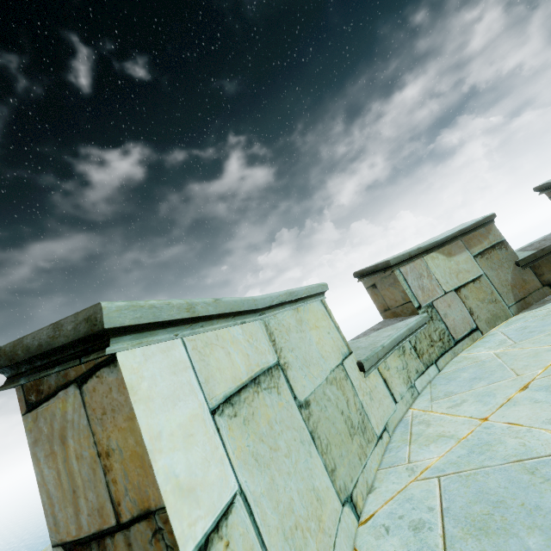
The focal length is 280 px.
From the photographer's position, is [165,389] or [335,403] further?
[335,403]

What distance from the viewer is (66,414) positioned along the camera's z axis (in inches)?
36.6

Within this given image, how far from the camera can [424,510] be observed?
1.44 metres

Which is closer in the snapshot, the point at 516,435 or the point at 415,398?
the point at 516,435

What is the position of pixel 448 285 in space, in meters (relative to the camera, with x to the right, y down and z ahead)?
(2.40, 0.14, 3.84)

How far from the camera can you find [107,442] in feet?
2.78

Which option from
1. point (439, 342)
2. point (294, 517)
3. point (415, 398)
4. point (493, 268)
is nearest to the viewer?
point (294, 517)

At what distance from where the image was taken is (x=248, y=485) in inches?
40.6

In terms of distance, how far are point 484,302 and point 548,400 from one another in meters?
2.43

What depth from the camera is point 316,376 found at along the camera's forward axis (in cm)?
196

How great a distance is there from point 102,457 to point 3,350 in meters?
0.56

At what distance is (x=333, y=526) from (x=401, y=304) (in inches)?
111

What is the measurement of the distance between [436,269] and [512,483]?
2.99 m

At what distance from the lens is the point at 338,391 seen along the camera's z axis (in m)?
2.08

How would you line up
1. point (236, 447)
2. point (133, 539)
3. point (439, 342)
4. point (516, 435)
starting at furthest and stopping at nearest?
point (439, 342) → point (516, 435) → point (236, 447) → point (133, 539)

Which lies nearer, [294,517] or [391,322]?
[294,517]

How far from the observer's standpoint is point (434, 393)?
2.73 metres

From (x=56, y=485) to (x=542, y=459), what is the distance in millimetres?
2158

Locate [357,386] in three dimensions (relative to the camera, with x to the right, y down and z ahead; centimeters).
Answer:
(69, 94, 231)

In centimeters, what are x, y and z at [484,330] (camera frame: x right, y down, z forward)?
(284, 74, 374)

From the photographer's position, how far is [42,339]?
0.91 m

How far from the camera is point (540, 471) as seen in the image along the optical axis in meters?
1.34

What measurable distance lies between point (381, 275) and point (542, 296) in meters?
2.44
